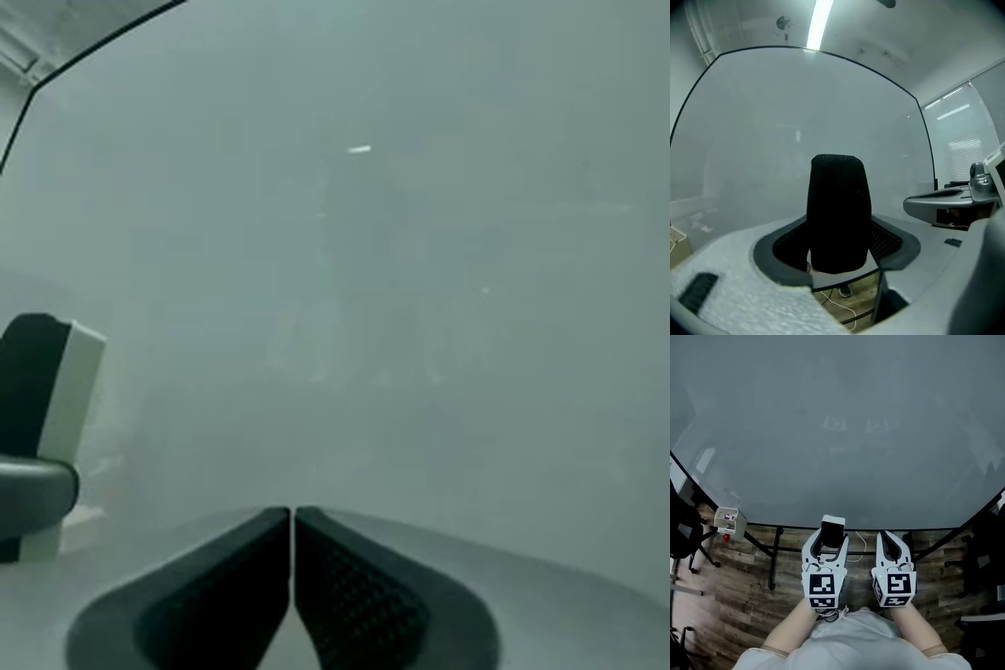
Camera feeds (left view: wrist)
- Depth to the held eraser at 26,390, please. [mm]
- 111 mm or so.
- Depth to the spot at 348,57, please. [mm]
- 263 mm or so.
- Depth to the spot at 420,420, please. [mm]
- 206 mm or so.
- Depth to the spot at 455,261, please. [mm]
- 216 mm or so.
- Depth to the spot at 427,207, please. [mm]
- 225 mm or so.
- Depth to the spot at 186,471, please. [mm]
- 237 mm or so.
